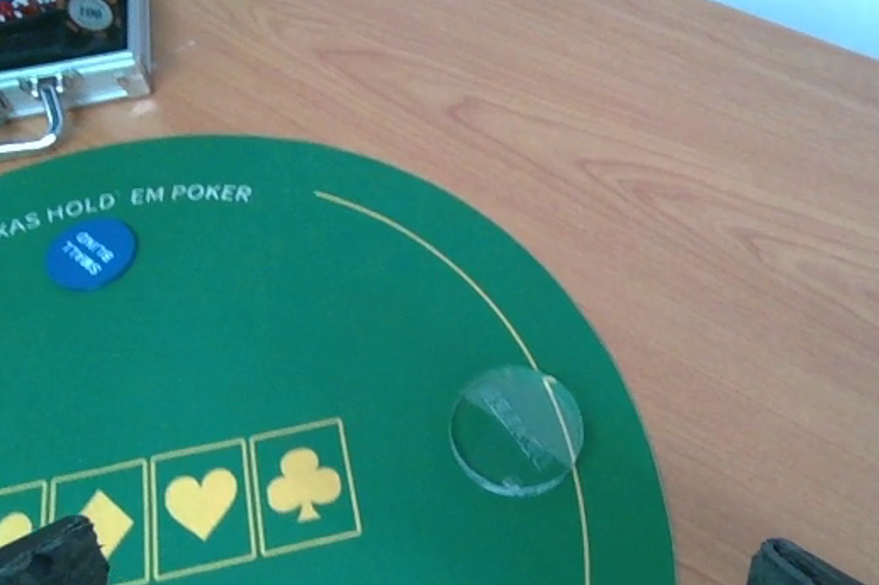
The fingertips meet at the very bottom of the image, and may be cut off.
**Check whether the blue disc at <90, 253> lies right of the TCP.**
no

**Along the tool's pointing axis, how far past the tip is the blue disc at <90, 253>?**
Roughly 27.0 cm ahead of the tips.

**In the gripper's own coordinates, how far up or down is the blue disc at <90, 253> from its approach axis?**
It's 5.8 cm down.

